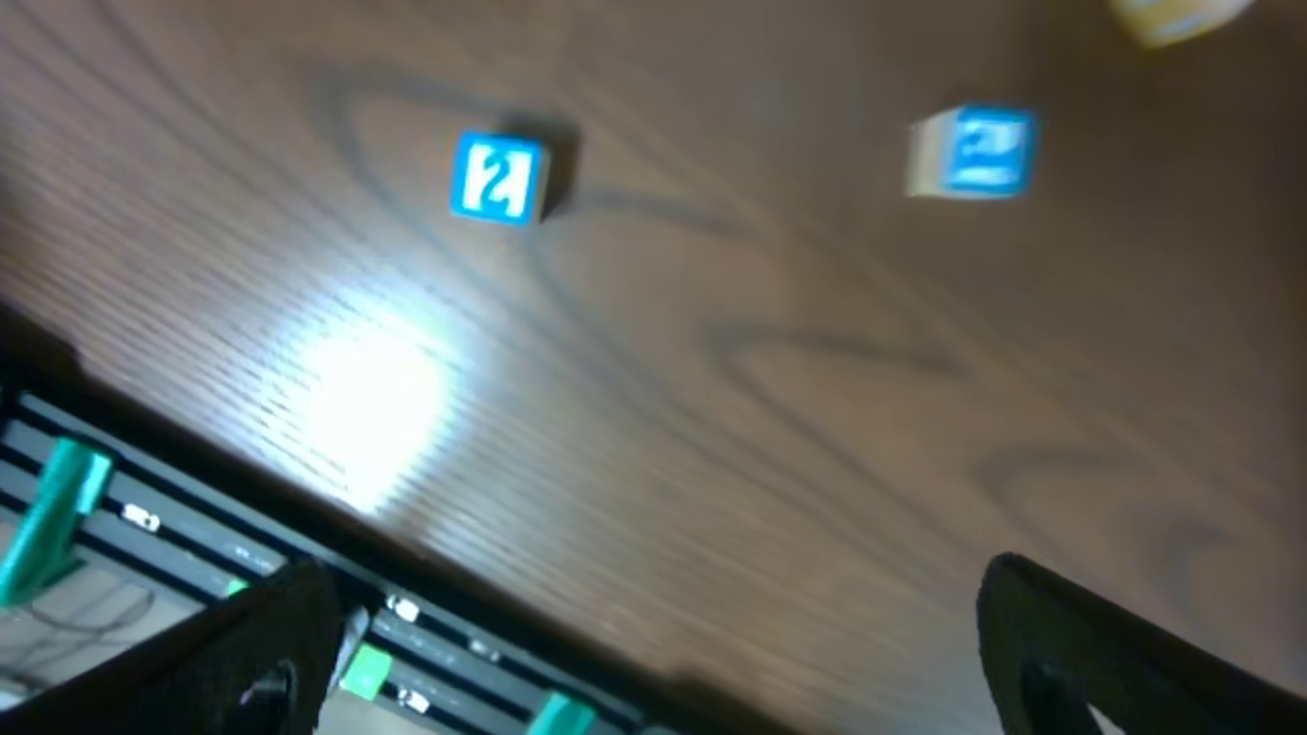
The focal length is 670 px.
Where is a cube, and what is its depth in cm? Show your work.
Pixel: (973, 143)
Edge pixels: (911, 152), (1032, 152)
Size in pixels = 1032 - 911 = 121 px
True size ≈ 4.5 cm
Depth = focal length × true size / size in pixels = 670 × 4.5 / 121 = 24.9 cm
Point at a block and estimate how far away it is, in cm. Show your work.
Pixel: (501, 162)
Edge pixels: (453, 171), (544, 186)
Size in pixels = √((544 - 453)² + (186 - 171)²) = 92 px
True size ≈ 3.3 cm
Depth = focal length × true size / size in pixels = 670 × 3.3 / 92 = 24.0 cm
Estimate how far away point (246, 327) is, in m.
0.283
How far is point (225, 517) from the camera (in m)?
0.284
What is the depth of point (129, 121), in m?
0.266
